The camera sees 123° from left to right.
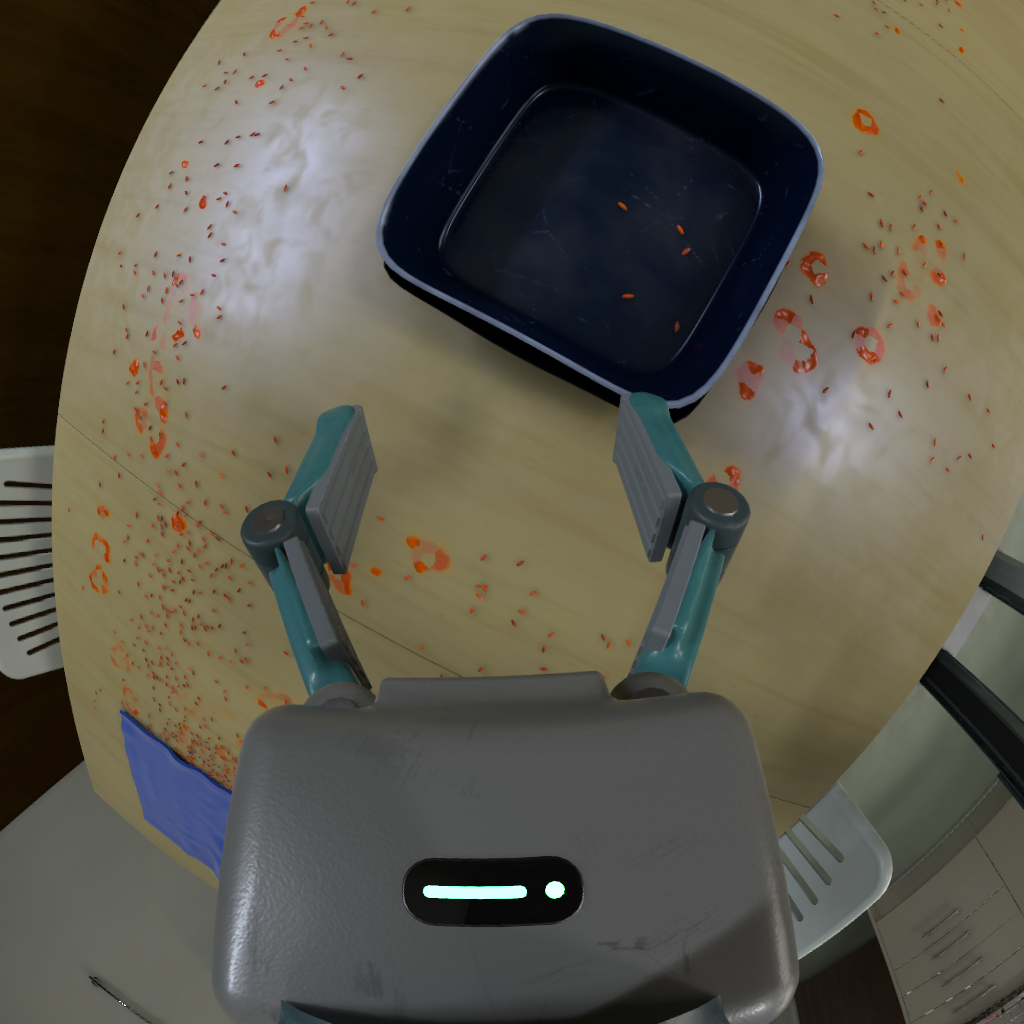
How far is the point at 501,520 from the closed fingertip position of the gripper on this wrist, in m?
0.144

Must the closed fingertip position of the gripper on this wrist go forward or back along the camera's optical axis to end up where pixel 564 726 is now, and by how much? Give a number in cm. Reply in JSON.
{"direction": "back", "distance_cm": 8.2}

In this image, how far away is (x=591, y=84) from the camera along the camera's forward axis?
0.180 metres

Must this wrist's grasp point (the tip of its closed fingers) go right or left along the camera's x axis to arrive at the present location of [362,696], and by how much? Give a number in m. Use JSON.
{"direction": "left", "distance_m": 0.018}

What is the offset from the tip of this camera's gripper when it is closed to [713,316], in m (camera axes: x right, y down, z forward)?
(0.101, -0.074, 0.064)

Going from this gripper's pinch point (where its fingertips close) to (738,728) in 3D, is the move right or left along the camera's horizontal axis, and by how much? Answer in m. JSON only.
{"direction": "right", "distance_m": 0.034}

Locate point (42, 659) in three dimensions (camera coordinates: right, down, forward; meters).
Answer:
(-0.815, 0.256, 0.513)

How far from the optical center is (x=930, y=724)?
101.7 cm

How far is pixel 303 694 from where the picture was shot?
337 mm

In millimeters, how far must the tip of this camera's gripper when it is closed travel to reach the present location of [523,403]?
131

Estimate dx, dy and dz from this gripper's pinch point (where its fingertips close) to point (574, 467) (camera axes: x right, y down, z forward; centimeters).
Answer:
(4.0, -0.6, 12.8)

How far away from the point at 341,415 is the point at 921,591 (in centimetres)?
36.3

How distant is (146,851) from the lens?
137.0 centimetres

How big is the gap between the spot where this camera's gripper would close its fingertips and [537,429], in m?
0.131

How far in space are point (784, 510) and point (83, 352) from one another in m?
0.580

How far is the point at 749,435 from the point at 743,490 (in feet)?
0.104

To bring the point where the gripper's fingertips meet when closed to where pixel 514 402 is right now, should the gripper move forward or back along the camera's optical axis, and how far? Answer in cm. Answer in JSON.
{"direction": "forward", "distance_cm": 12.5}

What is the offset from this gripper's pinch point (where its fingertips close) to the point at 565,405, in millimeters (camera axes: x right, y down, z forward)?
(35, -39, 121)

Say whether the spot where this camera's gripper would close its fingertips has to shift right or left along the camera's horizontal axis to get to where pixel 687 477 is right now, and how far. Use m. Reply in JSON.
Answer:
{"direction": "right", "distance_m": 0.046}

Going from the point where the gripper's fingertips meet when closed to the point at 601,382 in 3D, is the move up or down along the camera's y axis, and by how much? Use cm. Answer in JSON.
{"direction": "up", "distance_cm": 3.2}
